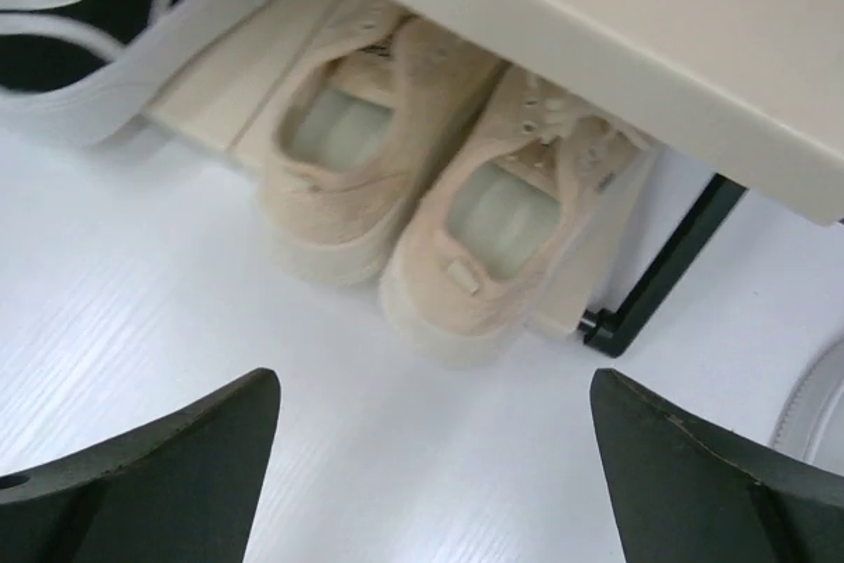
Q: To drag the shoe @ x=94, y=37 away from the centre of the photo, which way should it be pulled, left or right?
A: left
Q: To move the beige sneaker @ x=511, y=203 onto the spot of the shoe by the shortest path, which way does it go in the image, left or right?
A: left
